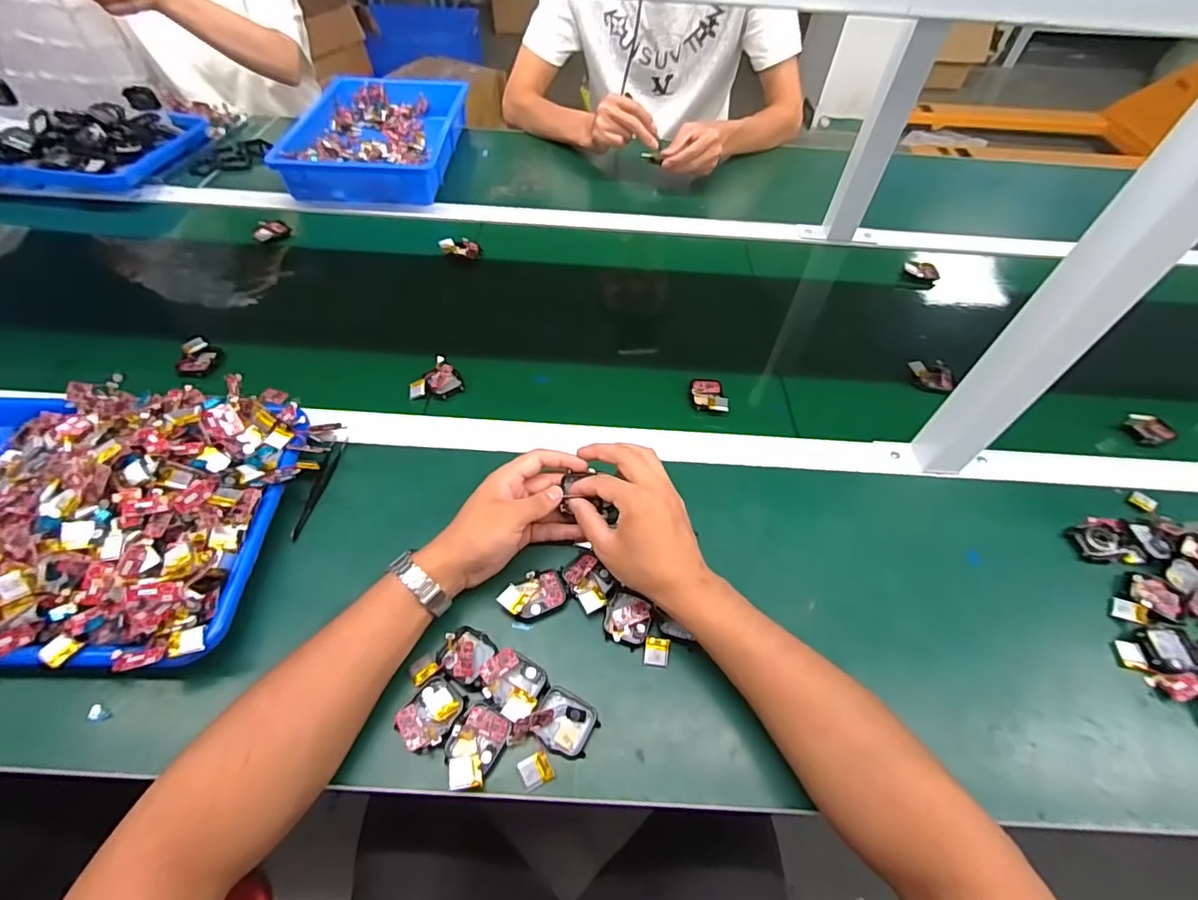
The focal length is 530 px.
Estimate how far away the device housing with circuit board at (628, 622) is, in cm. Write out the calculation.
Endpoints: (636, 593), (619, 643)
Real size ≈ 4.4 cm
Size in pixels = √((636 - 619)² + (643 - 593)²) = 53 px
Depth = focal length × real size / size in pixels = 530 × 4.4 / 53 = 44.0 cm
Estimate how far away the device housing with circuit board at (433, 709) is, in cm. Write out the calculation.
Endpoints: (458, 689), (405, 745)
Real size ≈ 5.8 cm
Size in pixels = √((458 - 405)² + (745 - 689)²) = 77 px
Depth = focal length × real size / size in pixels = 530 × 5.8 / 77 = 39.9 cm
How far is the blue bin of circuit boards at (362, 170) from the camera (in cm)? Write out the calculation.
Endpoints: (276, 142), (456, 147)
Real size ≈ 30.9 cm
Size in pixels = √((456 - 276)² + (147 - 142)²) = 180 px
Depth = focal length × real size / size in pixels = 530 × 30.9 / 180 = 91.0 cm
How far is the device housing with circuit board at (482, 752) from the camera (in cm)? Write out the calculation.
Endpoints: (495, 709), (449, 789)
Real size ≈ 6.7 cm
Size in pixels = √((495 - 449)² + (789 - 709)²) = 92 px
Depth = focal length × real size / size in pixels = 530 × 6.7 / 92 = 38.6 cm
